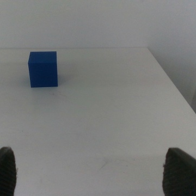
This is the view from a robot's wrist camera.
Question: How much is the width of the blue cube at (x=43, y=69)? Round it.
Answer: roughly 5 centimeters

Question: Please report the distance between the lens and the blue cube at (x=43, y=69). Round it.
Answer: roughly 45 centimeters

